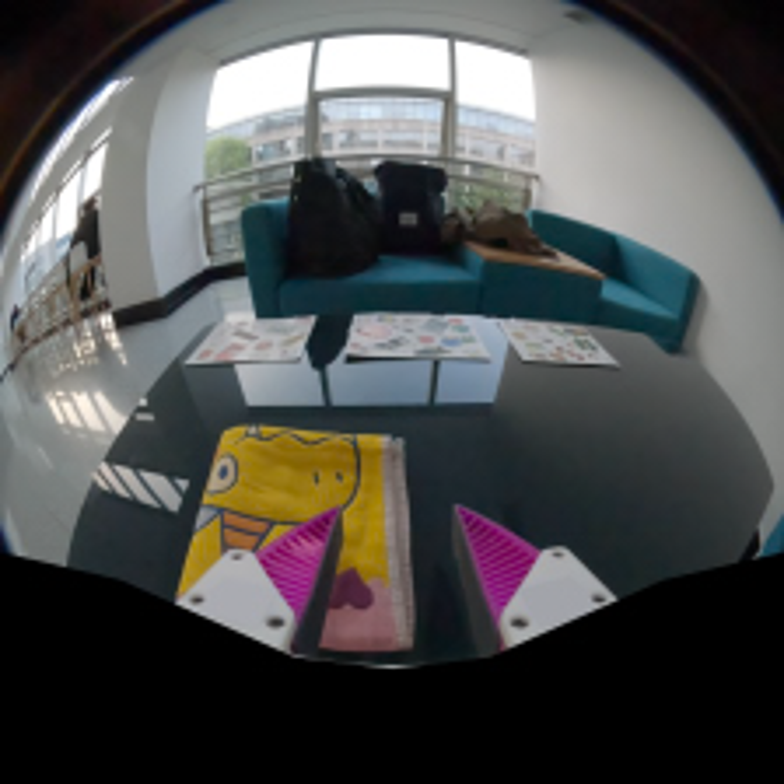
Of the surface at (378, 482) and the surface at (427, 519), the surface at (378, 482) is higher.
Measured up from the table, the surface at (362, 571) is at three centimetres.
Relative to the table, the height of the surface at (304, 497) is three centimetres.
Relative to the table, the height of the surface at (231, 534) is three centimetres.
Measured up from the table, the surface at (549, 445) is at zero centimetres.
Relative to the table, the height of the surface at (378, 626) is three centimetres.
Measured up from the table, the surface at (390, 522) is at two centimetres.
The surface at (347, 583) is three centimetres above the table.
